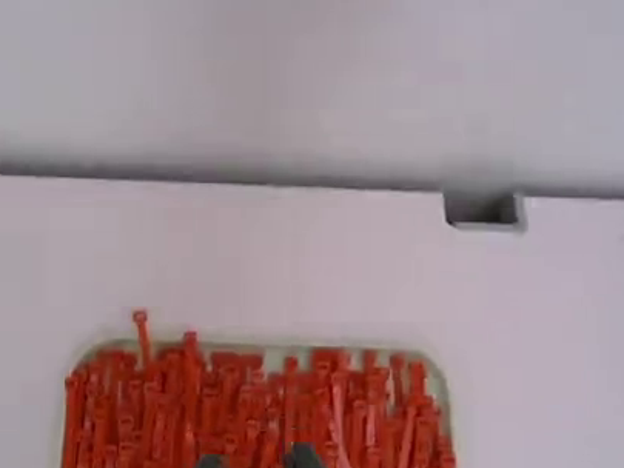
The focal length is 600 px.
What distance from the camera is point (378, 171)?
50.0cm

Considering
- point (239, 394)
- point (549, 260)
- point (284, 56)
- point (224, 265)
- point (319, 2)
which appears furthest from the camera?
point (549, 260)

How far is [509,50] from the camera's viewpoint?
376 millimetres

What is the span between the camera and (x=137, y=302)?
429 millimetres

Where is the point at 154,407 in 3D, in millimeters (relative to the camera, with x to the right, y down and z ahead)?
(-104, 115, 385)

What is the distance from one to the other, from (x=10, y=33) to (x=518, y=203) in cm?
39.2

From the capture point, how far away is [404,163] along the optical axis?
0.49 metres

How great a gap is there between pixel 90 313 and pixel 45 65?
0.17 meters

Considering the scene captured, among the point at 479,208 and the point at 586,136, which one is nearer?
the point at 586,136

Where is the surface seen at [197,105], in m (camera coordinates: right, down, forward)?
(-0.079, -0.089, 0.415)

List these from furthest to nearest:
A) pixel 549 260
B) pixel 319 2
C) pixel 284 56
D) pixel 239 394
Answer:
pixel 549 260 → pixel 239 394 → pixel 284 56 → pixel 319 2

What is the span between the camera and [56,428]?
0.39 metres

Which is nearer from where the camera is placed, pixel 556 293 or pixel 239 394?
pixel 239 394

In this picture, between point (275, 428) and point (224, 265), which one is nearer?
point (275, 428)

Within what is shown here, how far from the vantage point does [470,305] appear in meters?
0.47

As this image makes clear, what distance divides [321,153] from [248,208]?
0.07m

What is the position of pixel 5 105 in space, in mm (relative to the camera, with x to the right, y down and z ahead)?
(-215, -91, 407)

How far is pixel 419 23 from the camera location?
1.160 ft

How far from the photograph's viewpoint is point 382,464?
0.40 metres

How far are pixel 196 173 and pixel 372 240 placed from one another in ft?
0.50

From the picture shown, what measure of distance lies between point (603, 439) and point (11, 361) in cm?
42.2

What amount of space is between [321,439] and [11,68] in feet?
1.03

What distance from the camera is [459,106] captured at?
42.7 centimetres
